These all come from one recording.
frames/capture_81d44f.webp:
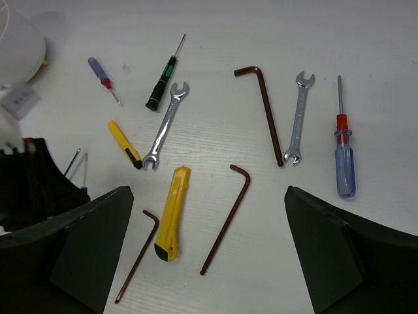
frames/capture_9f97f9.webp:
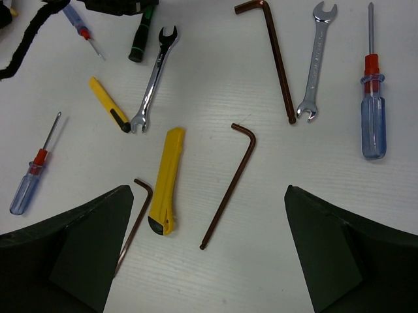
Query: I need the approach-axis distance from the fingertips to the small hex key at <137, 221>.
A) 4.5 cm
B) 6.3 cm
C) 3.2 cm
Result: B
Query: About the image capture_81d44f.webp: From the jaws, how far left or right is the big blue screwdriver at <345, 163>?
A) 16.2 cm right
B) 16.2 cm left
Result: A
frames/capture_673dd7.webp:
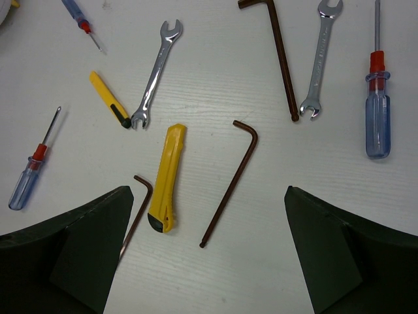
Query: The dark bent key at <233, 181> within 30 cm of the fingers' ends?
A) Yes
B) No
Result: A
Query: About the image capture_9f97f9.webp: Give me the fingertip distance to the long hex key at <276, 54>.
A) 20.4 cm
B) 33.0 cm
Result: A
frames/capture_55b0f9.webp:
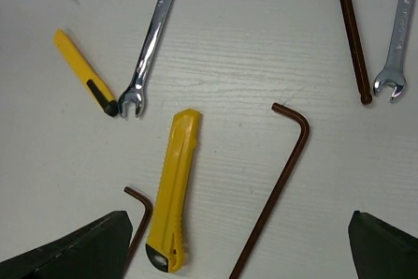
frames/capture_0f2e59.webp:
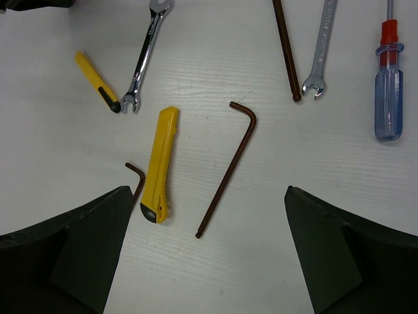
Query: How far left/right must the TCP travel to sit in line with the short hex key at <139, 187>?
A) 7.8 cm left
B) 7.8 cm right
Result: A
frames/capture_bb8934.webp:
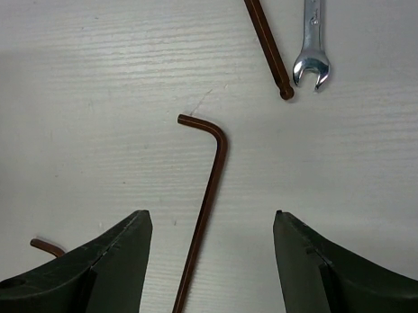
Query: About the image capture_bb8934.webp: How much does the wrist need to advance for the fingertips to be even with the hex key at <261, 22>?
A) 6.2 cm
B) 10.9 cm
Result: B
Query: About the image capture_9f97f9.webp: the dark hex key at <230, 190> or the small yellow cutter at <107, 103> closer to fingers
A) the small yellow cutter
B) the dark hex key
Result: B
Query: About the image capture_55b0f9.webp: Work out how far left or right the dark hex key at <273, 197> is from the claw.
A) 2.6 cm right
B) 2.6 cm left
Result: A
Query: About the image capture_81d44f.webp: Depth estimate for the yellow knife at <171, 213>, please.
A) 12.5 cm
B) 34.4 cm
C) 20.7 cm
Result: B
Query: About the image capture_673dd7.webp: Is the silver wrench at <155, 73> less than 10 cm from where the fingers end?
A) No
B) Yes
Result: A
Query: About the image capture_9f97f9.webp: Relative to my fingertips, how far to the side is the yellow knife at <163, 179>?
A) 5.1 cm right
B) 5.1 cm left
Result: B
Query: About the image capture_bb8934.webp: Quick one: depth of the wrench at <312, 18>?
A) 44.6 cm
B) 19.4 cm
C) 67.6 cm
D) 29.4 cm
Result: B
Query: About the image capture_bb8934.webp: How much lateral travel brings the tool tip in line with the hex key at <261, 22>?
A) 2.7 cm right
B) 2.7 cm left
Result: A
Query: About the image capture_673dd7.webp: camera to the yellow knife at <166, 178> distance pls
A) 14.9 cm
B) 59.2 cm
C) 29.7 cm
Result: C
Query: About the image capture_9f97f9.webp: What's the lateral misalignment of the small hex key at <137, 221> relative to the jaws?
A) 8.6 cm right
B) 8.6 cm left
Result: B
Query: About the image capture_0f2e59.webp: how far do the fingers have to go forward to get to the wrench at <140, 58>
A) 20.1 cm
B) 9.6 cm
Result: A
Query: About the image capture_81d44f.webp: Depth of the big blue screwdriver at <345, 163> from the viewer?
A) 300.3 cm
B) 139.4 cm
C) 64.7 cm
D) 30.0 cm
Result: D
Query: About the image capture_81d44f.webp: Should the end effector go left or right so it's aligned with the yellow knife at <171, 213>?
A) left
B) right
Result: A
